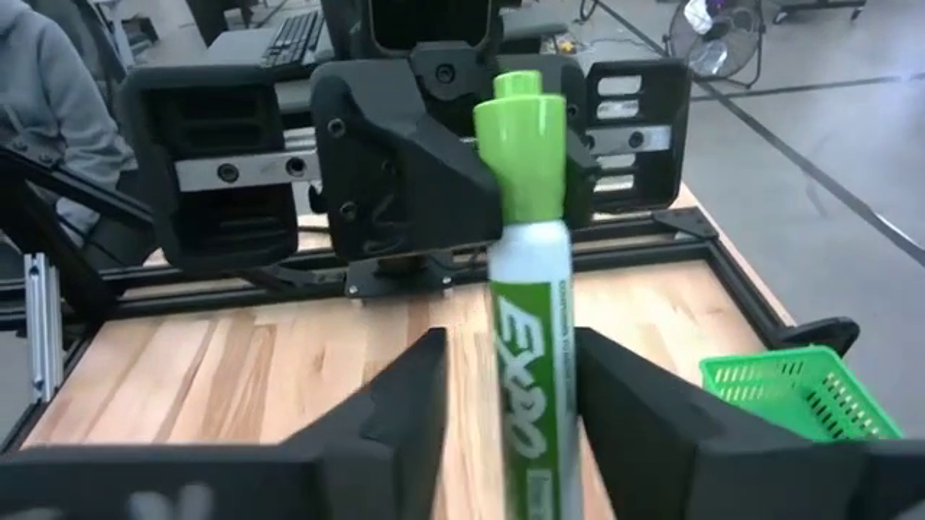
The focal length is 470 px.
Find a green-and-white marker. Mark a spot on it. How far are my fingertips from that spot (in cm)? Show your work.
Where the fingertips would meet: at (509, 342), depth ≈ 10.9 cm
Green-and-white marker: at (522, 117), depth ≈ 9.1 cm
Forward = object depth - fingertip depth = 9.1 - 10.9 = -1.8 cm
Right of the fingertips ≈ 0.1 cm
Down from the fingertips ≈ -4.7 cm
Straight-line distance = √(forward² + right² + down²) = √((-1.8)² + 0.1² + (-4.7)²) = 5.0 cm
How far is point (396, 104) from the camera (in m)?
0.13
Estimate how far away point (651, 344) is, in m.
0.47
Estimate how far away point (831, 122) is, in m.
2.59
